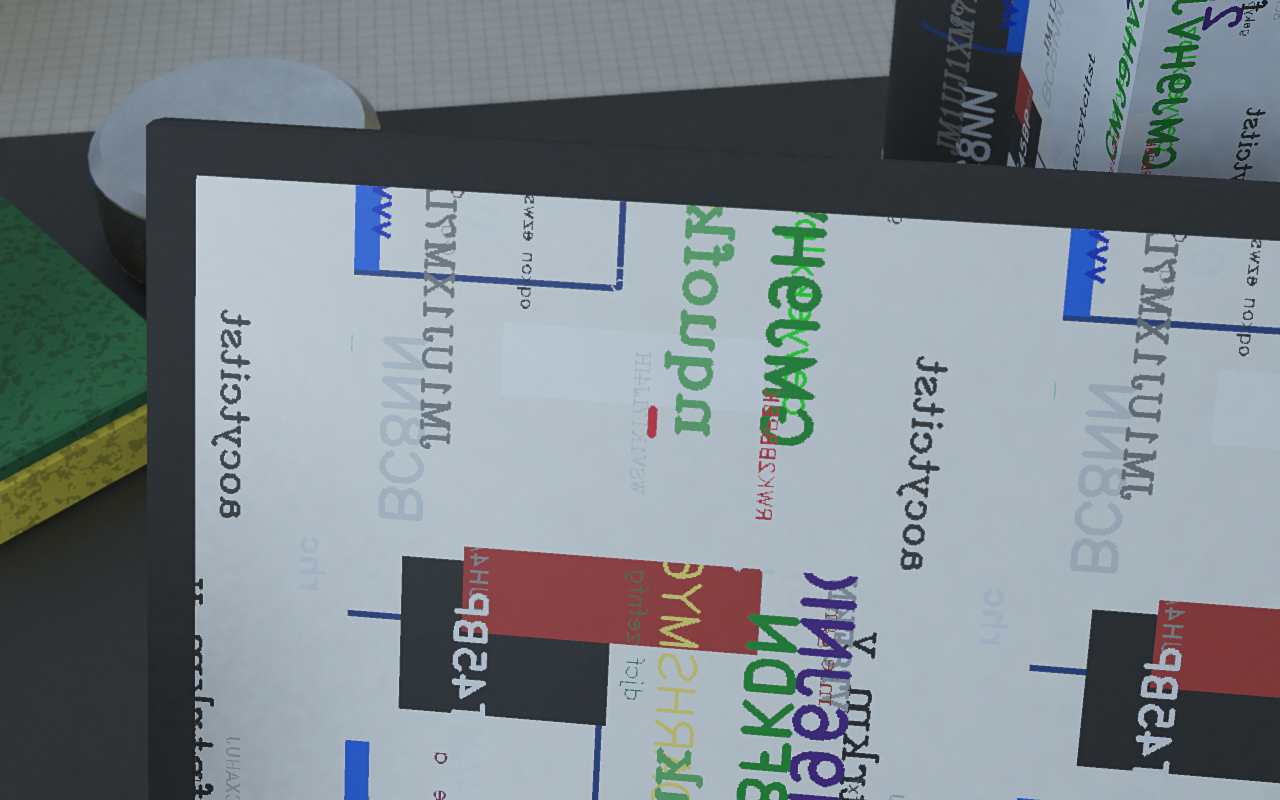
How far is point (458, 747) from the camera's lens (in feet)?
1.181

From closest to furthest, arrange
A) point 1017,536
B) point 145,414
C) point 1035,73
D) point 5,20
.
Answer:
1. point 1017,536
2. point 1035,73
3. point 145,414
4. point 5,20

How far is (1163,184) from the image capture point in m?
0.327

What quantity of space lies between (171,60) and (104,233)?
1415mm

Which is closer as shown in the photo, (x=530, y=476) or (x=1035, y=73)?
(x=530, y=476)

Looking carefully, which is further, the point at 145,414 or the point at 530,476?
the point at 145,414

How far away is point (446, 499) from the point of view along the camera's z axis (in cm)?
35.0

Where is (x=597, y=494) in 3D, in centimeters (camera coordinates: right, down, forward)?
(-0.7, 1.6, 34.7)

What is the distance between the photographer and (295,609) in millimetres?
358

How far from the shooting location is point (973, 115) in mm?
512

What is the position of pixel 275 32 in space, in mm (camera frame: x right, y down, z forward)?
(-362, -364, 1983)

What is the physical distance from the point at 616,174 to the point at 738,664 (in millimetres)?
88

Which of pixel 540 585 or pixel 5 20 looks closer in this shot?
pixel 540 585

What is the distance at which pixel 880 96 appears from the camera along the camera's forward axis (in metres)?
0.658

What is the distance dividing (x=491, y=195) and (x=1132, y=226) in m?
0.107

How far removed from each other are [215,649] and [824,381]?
120 millimetres

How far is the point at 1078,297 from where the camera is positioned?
33.2 cm

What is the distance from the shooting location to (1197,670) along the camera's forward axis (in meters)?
0.343

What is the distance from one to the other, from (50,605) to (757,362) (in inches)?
9.22

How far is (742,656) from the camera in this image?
35.1cm

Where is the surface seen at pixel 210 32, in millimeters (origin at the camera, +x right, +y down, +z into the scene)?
(-426, -365, 1985)

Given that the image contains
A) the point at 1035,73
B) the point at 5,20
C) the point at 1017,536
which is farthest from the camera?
the point at 5,20

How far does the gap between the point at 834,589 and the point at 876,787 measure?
0.037 meters
